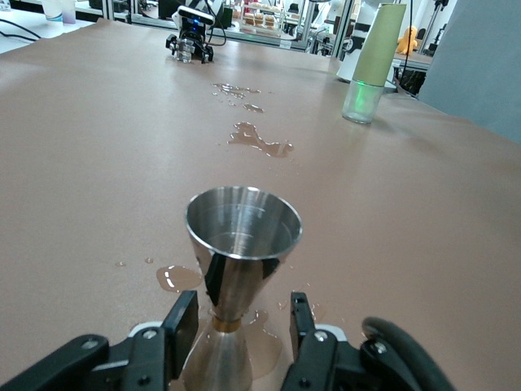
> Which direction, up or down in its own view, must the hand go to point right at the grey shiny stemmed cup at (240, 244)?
up
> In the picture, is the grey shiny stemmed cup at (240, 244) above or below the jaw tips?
above
